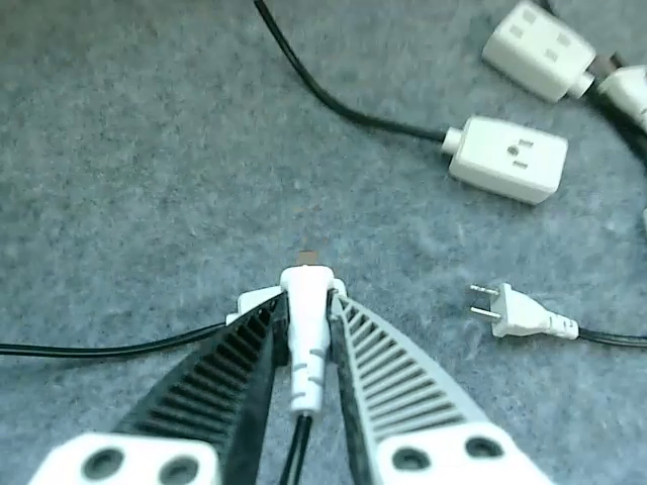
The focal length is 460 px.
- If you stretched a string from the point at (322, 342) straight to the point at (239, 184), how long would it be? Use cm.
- approx 14.5 cm
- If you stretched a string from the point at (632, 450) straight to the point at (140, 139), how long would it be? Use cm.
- approx 29.3 cm
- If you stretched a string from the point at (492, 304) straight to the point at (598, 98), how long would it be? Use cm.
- approx 13.0 cm
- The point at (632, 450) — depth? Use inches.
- Maybe 8.2 in.
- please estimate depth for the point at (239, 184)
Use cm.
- About 24.7 cm from the camera.
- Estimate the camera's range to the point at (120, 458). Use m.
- Around 0.073 m.
